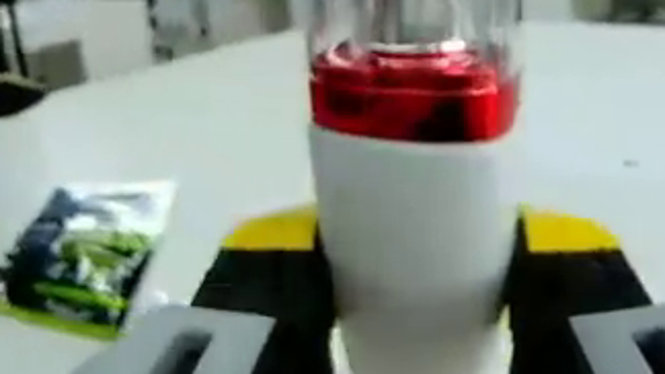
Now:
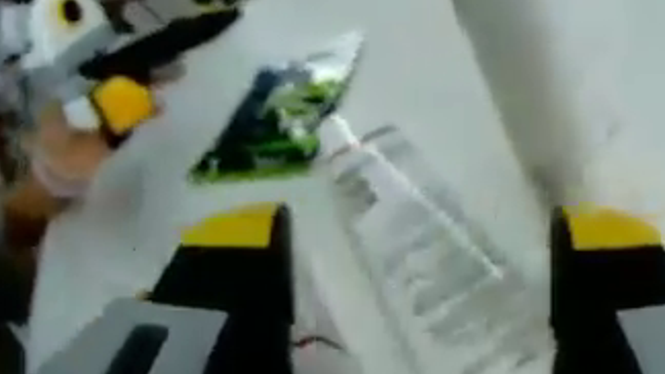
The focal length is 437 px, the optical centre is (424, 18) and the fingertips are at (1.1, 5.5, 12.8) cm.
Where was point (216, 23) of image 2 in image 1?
[17, 101]
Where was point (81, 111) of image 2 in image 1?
out of view
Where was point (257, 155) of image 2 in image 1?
[52, 299]
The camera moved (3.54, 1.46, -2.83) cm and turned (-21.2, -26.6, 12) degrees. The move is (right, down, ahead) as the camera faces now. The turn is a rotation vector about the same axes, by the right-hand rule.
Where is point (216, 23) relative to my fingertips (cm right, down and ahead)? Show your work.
Same point in image 1: (17, 101)
Lens distortion: too large to triangulate
Estimated depth ≈ 32.1 cm
Right of the camera ≈ -16.6 cm
Down from the camera ≈ 0.4 cm
From the fingertips = (right, down, depth) - fingertips = (-16.6, 0.4, 32.1) - (1.1, 5.5, 12.8) = (-17.7, -5.1, 19.3) cm
Between the fingers? no
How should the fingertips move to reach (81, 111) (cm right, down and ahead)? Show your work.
Same point in image 1: out of view, so can't triangulate
Estimated depth ≈ 21.8 cm
Right of the camera ≈ -22.8 cm
Down from the camera ≈ 6.2 cm
From the fingertips = (right, down, depth) - fingertips = (-22.8, 6.2, 21.8) - (1.1, 5.5, 12.8) = (-23.9, 0.7, 9.0) cm
Between the fingers? no
